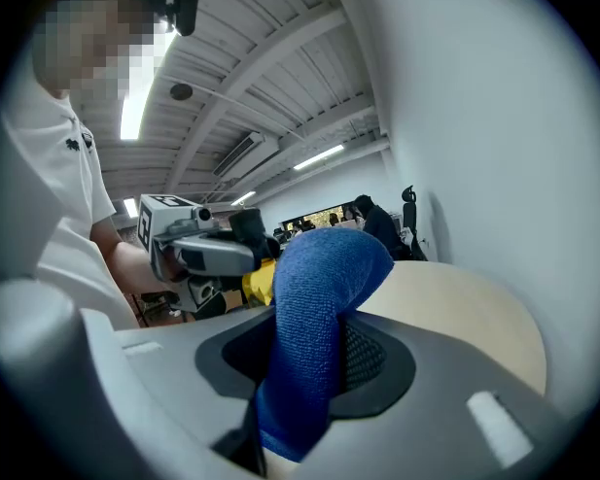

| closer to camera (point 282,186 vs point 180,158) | Point 180,158. |
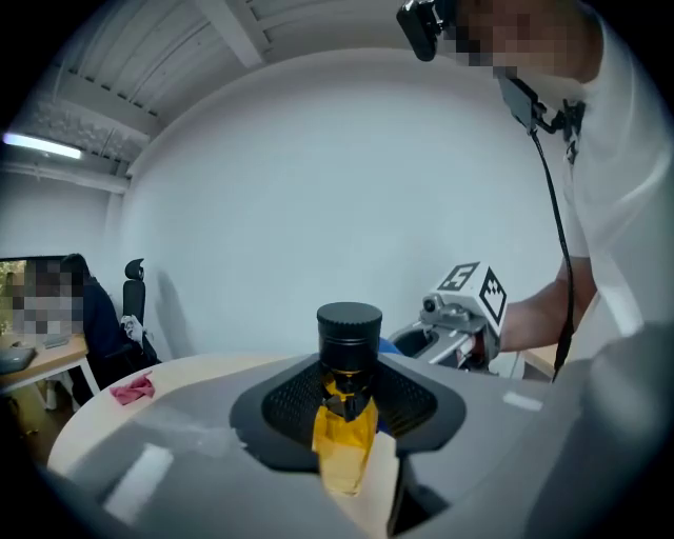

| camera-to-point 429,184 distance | 0.65 m. |
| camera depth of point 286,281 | 0.75 m. |
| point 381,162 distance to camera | 0.66 m. |
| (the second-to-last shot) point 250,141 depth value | 2.13 m. |
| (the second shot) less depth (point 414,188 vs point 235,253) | Point 414,188. |
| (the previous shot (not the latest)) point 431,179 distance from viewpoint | 1.02 m. |
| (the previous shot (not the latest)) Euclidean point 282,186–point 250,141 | 2.21 m. |
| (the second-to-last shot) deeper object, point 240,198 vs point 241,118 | Point 240,198. |
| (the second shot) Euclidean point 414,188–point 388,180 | 0.13 m. |
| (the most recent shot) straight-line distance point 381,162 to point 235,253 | 0.89 m. |
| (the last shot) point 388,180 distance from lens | 0.67 m. |
